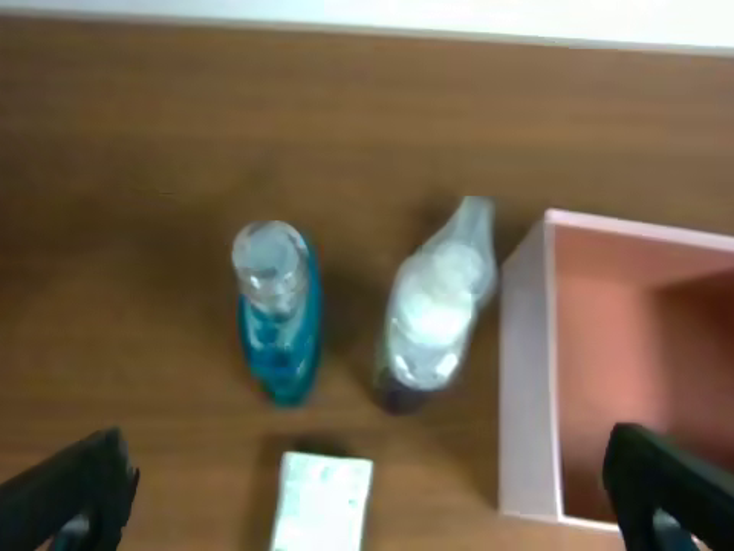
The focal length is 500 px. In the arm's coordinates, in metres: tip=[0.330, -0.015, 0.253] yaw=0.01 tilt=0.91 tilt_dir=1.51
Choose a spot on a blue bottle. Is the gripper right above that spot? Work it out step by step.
Blue bottle: at (279, 314)
Going straight down, the gripper lands at: (338, 496)
Error right in the picture: about -0.034 m
Error up in the picture: about 0.074 m
Picture right, in the arm's axes = (cos(yaw), sin(yaw)) = (cos(0.01), sin(0.01)) = (1.000, 0.010)
Picture up, in the arm's axes = (-sin(yaw), cos(yaw)) = (-0.010, 1.000)
Move = error right * picture right + error up * picture up = -0.034 * (1.000, 0.010) + 0.074 * (-0.010, 1.000) = (-0.035, 0.074) m
Goal = tip + move = (0.330, -0.015) + (-0.035, 0.074) = (0.295, 0.059) m
Distance to move = sqrt((-0.035)^2 + 0.074^2) = 0.082 m
Lined up (within 0.02 m)? 0.082 >= 0.02, so no
